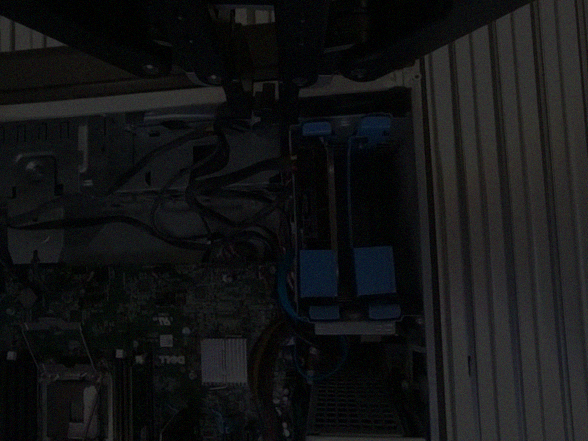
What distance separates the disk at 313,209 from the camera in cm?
Relative to the camera, the disk at 313,209 sits at a depth of 21.0 cm.
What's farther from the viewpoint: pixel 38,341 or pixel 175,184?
Of pixel 38,341 and pixel 175,184, the more remote from the camera is pixel 38,341.
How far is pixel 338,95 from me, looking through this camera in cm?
In this image, the depth of pixel 338,95 is roughly 19.5 cm.
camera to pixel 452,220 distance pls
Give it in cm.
Pixel 452,220 lies at roughly 35.2 cm from the camera.
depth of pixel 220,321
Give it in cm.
From the lens, pixel 220,321 is about 34.3 cm away.
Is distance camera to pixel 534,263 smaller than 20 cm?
nope
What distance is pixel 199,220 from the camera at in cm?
In camera coordinates, pixel 199,220 has a depth of 36.2 cm.
